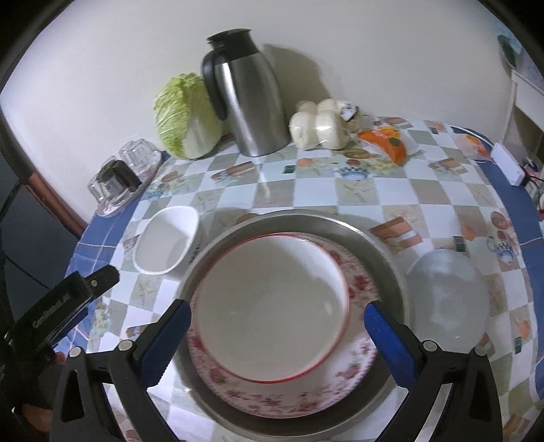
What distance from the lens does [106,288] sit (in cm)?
13.2

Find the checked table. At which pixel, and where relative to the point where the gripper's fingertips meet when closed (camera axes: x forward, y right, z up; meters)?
(340,190), offset (0.185, 0.102, 0.114)

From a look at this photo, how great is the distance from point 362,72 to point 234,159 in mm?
374

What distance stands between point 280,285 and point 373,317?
10.1 centimetres

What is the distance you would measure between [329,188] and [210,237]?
8.08 inches

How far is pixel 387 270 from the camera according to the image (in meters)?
0.18

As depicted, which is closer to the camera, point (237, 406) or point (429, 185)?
point (237, 406)

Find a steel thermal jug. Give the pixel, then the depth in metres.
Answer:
(248, 95), 0.319 metres

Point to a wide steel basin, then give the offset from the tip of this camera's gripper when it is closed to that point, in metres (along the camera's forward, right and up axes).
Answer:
(296, 224), offset (0.108, 0.022, 0.054)

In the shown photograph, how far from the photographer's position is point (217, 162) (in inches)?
17.50

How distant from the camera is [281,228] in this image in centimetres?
24.3

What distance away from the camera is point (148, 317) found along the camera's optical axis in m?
0.26

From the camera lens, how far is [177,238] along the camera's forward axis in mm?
327

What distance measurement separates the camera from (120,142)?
53.5 cm

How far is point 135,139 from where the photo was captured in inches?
20.93

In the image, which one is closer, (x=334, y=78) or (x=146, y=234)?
(x=146, y=234)

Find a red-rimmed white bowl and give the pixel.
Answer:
[272,306]

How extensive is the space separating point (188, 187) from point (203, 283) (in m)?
0.32

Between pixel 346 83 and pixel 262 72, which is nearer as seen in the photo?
pixel 262 72

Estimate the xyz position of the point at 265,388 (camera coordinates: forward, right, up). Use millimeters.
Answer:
(156, -9, -136)

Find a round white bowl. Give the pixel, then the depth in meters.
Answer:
(449, 303), 0.183 meters

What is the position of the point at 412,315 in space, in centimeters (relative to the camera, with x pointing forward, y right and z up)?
(14.2, 11.7, -6.4)

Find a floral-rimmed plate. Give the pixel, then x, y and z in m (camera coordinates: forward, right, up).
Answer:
(360, 289), at (0.180, 0.079, -0.046)
